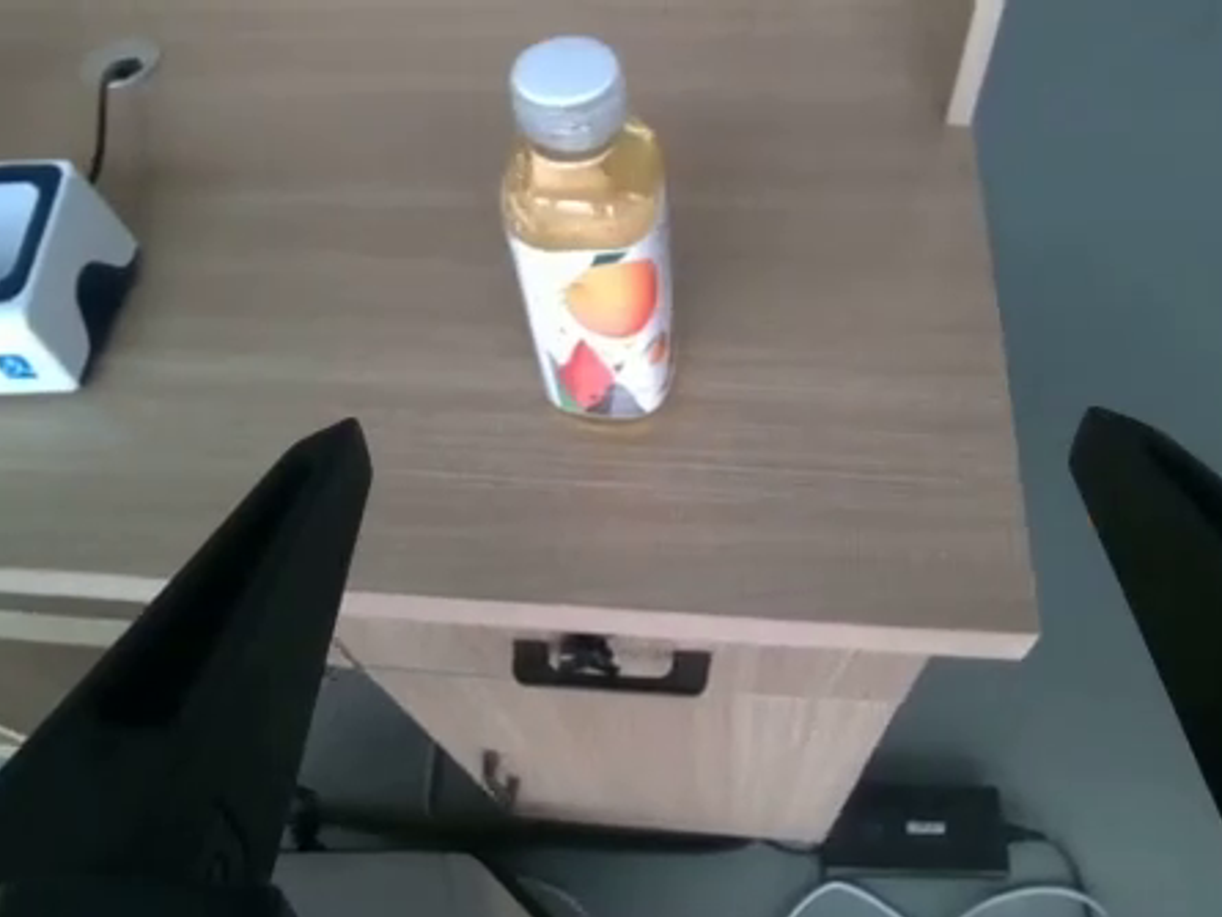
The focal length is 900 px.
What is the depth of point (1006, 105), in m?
1.616
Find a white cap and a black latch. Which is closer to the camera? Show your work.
White cap: at (569, 94), depth: about 30.7 cm
Black latch: at (569, 660), depth: about 47.5 cm
Comparison: 30.7 < 47.5
Answer: white cap
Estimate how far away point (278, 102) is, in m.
0.615
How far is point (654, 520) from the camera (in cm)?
43.3
